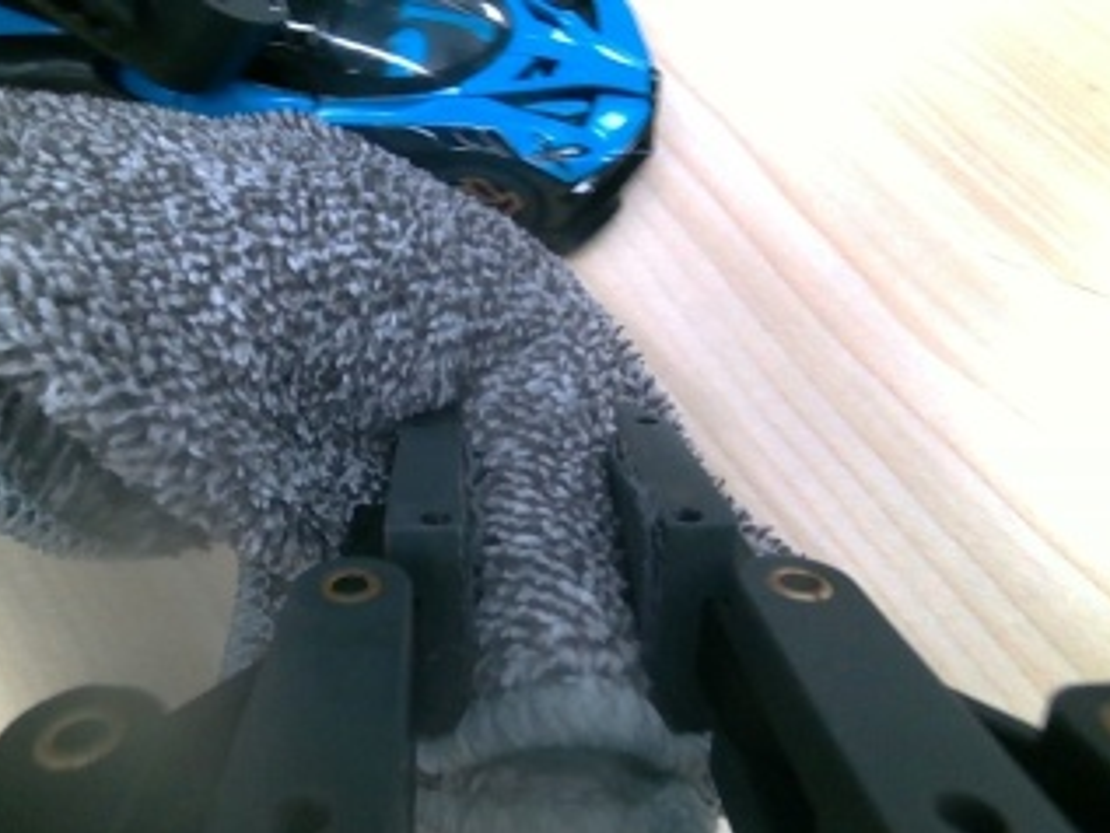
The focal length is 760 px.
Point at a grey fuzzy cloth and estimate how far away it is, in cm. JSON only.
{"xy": [110, 309], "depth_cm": 6.9}
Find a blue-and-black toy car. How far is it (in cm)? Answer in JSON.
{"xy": [502, 89], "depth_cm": 13.6}
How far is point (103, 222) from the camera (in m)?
0.072
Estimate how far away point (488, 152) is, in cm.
12.9
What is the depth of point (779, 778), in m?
0.058
